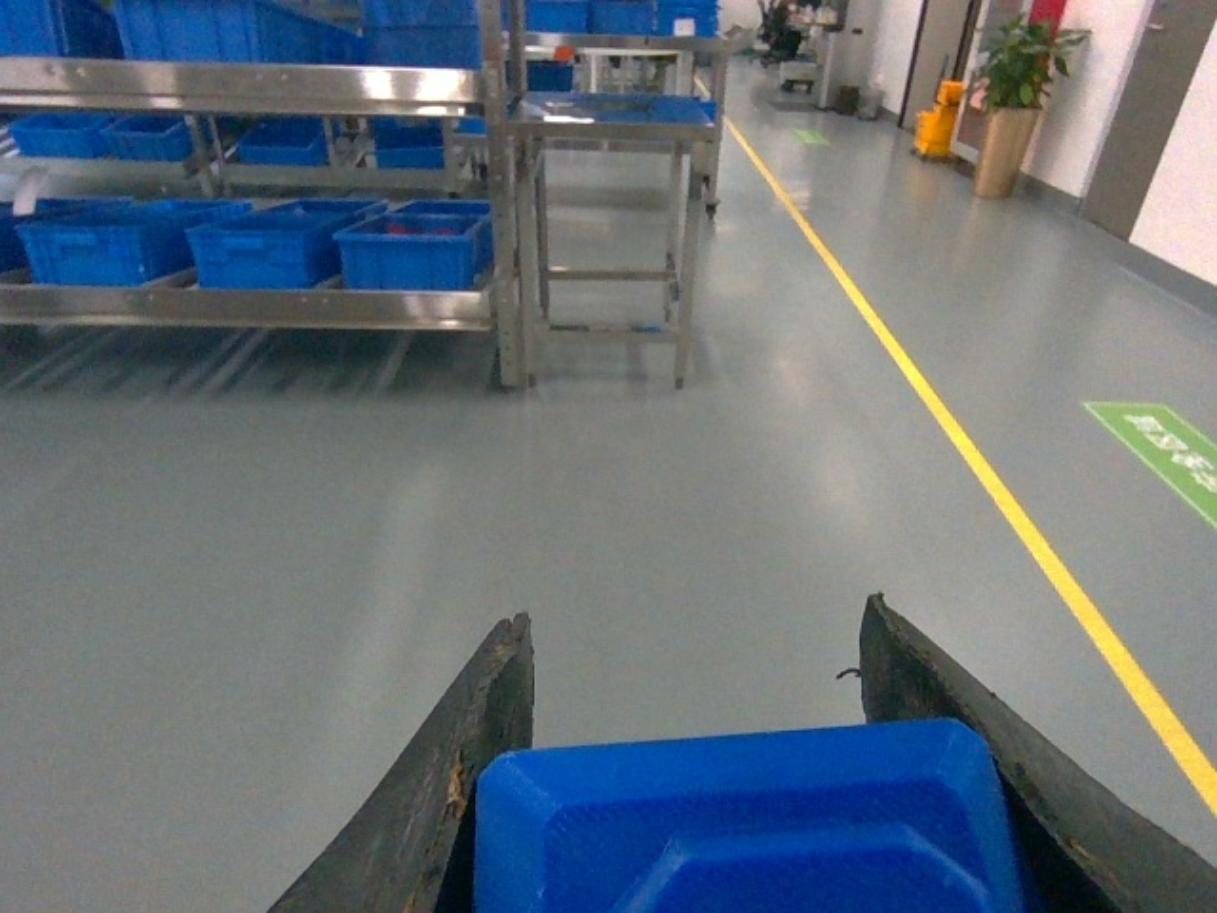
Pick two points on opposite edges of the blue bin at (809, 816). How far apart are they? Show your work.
Physical size ≈ 4.5 cm
Opposite edges: (478, 816), (1006, 816)
Size in the image = 1006 - 478 = 528 px
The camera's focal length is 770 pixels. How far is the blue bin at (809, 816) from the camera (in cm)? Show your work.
Distance = focal length * physical size / size in the image = 770 * 4.5 / 528 = 6.6 cm
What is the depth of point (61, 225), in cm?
204.7
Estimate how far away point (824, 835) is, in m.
0.061
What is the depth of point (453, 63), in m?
2.193
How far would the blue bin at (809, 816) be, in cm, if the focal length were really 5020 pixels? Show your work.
Distance = focal length * physical size / size in the image = 5020 * 4.5 / 528 = 42.8 cm
